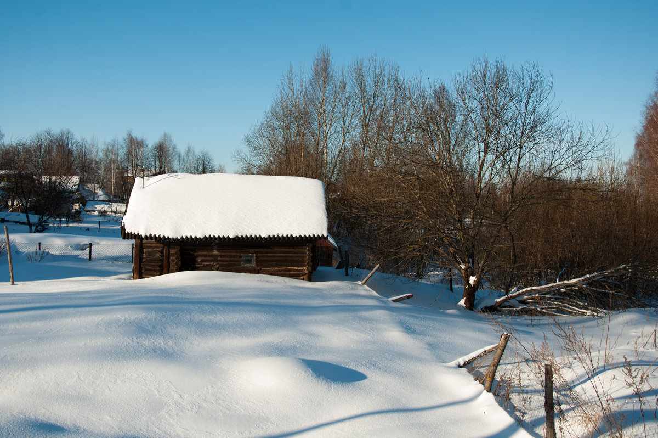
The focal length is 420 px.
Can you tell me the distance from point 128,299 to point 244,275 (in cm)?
489

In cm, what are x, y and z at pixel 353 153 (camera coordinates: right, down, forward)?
(205, -539, 3441)

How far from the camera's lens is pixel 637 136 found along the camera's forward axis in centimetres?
3266

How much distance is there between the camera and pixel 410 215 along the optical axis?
658 inches

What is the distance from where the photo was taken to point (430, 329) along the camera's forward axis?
9.72 meters

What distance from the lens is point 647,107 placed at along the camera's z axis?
2692 cm

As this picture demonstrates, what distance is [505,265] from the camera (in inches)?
601

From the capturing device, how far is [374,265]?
21.1 meters

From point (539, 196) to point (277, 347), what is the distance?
12.7m

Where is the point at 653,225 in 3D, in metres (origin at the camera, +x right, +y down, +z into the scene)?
(14.37, 0.30, 18.53)

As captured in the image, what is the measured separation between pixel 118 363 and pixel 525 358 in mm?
7026

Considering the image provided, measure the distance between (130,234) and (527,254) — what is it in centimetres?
1575

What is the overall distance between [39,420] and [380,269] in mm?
19341

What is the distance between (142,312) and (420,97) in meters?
13.8

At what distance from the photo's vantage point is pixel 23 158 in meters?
39.1

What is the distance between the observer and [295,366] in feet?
20.1

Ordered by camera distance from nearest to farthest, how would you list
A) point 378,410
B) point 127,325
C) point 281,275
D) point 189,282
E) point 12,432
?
1. point 12,432
2. point 378,410
3. point 127,325
4. point 189,282
5. point 281,275

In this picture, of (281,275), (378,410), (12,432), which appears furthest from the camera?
(281,275)

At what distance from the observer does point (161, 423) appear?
4746mm

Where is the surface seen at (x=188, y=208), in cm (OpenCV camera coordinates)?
(-544, -39, 1617)

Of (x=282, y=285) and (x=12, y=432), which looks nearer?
(x=12, y=432)

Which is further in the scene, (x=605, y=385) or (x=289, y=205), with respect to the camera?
(x=289, y=205)

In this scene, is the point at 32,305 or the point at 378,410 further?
the point at 32,305
